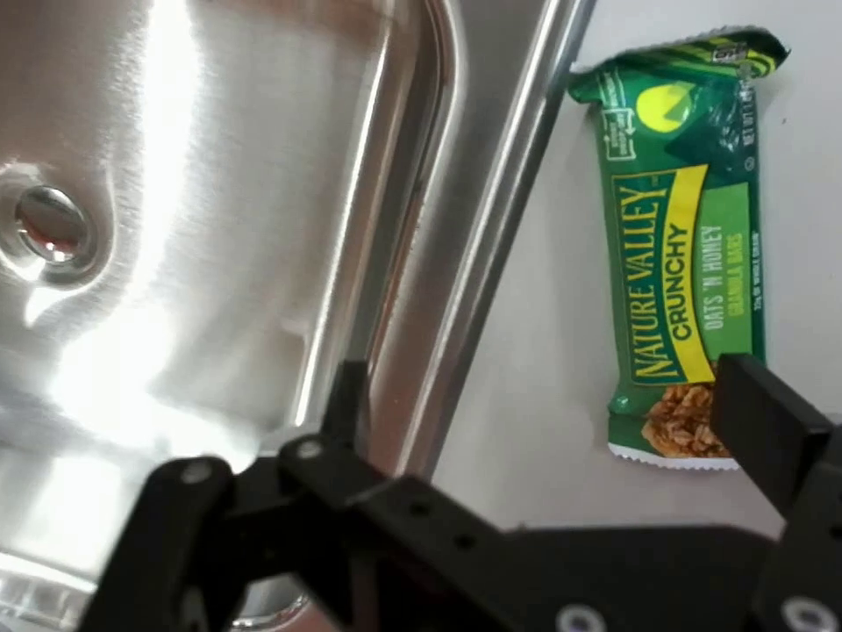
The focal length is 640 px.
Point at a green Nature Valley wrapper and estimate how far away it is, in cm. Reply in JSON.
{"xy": [670, 90], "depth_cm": 17.4}
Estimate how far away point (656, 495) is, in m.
0.242
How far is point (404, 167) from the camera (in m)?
0.287
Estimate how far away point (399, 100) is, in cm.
28.5
